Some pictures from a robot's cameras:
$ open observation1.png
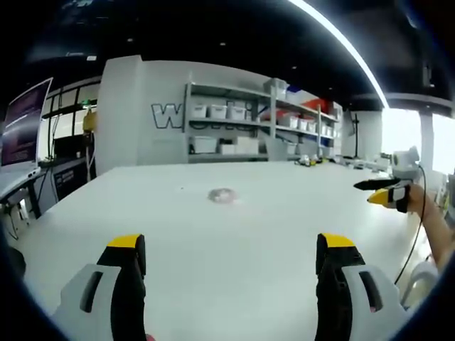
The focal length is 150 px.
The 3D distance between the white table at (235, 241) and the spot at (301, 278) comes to 139 mm.
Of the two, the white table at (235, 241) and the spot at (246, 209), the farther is the spot at (246, 209).
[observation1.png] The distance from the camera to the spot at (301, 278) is 155 mm.
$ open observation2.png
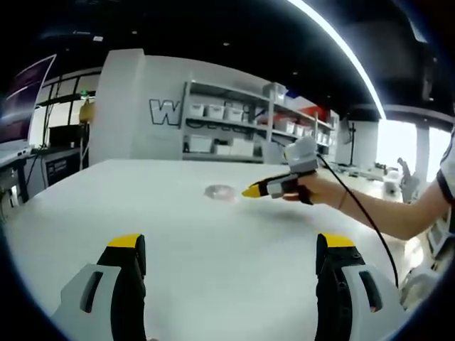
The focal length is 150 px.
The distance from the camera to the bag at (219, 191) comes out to 424 mm.
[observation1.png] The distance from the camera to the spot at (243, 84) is 2939 mm.
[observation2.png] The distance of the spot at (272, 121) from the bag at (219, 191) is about 2501 mm.
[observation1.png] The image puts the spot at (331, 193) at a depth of 514 mm.
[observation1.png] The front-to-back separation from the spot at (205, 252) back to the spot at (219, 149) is 2419 mm.
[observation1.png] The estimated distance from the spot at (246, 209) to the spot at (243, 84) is 3246 mm.
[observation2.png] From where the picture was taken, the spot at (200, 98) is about 2614 mm away.
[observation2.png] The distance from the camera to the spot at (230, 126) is 2998 mm.
